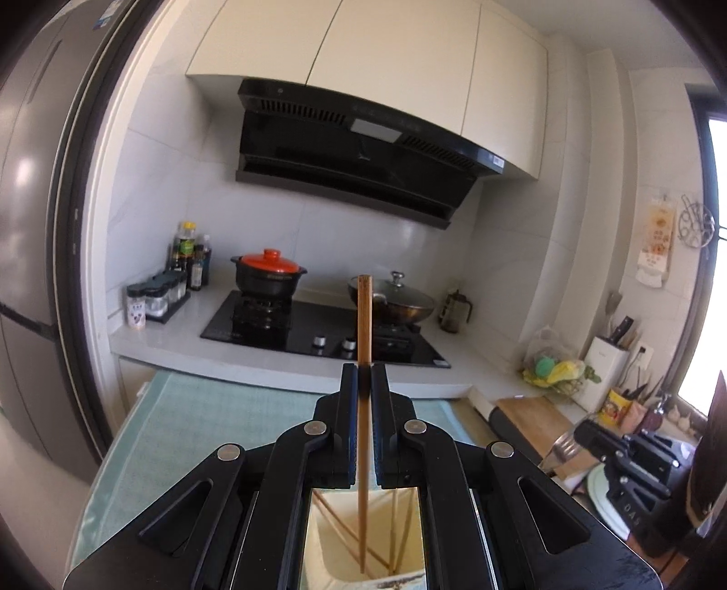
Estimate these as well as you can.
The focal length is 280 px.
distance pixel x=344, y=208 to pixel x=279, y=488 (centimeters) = 113
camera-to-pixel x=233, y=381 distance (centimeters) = 60
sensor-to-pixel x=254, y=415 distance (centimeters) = 53
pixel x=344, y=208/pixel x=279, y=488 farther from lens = pixel x=344, y=208
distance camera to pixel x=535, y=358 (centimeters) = 83
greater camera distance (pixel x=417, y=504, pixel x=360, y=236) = pixel x=360, y=236
